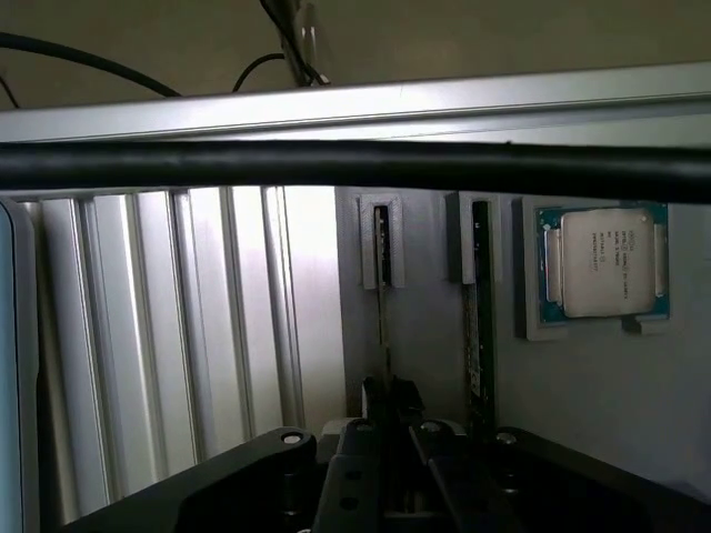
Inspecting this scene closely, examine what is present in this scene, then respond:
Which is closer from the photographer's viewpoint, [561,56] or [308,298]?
[308,298]

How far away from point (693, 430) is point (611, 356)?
4.9cm

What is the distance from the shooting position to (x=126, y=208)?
0.18m

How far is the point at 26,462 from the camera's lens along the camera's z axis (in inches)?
6.10

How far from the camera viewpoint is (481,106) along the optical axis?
0.19 meters

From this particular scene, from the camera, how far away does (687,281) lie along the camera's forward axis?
0.19 m

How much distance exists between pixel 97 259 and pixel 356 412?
128mm

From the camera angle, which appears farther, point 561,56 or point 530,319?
point 561,56

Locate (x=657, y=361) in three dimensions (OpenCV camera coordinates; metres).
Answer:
(0.130, 0.039, 0.186)

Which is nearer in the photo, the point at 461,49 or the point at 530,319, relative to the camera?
the point at 530,319

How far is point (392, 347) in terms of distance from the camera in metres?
0.18

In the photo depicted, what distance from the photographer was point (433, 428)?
11.3 cm

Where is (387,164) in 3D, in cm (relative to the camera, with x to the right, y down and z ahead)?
(0.5, -1.6, 6.5)

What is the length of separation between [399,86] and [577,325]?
12.7cm

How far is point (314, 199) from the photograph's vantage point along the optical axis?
0.18 meters

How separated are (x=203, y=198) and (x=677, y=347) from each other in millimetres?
212

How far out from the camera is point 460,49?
1.03m

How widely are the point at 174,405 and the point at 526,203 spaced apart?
16.9 cm

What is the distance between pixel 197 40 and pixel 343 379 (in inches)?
40.99

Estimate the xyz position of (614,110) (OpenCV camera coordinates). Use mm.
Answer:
(115, -71, 191)

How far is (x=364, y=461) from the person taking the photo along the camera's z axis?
93 mm
